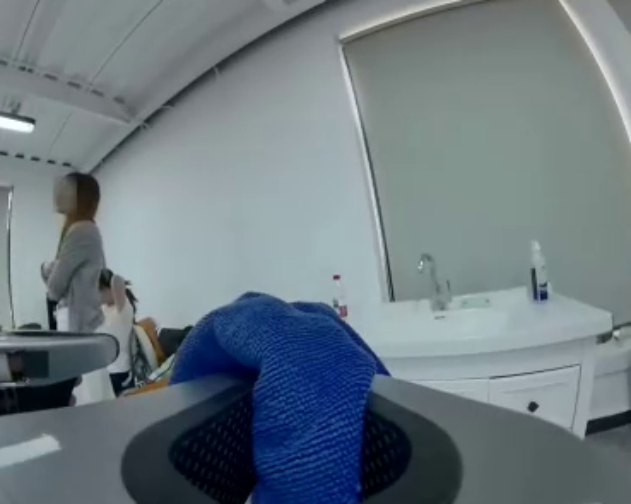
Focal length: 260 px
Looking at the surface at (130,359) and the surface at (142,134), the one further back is the surface at (142,134).
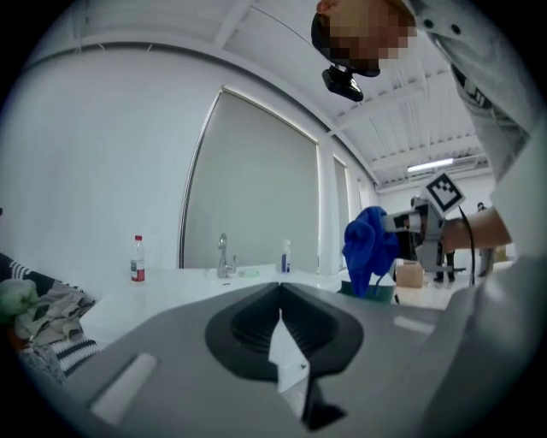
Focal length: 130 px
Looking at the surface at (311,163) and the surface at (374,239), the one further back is the surface at (311,163).
